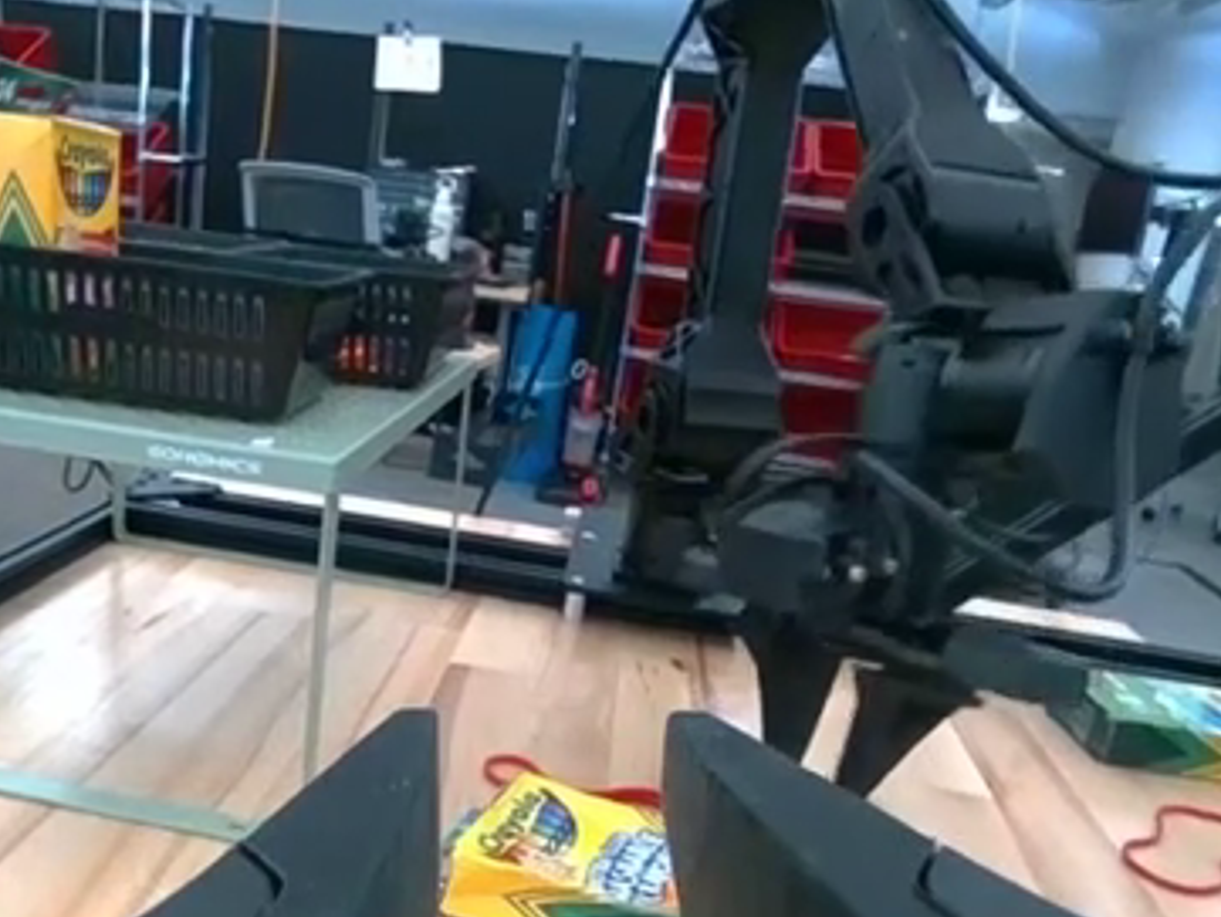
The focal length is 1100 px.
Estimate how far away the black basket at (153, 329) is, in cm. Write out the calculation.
True span ≈ 5.5 cm
Opposite edges: (128, 400), (141, 251)
Span in pixels = √((141 - 128)² + (400 - 251)²) = 150 px
Distance from the camera = focal length · true span / span in pixels = 1100 · 5.5 / 150 = 40.3 cm
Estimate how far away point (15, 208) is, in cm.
40.4
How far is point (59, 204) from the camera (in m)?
0.40
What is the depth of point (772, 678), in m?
0.49
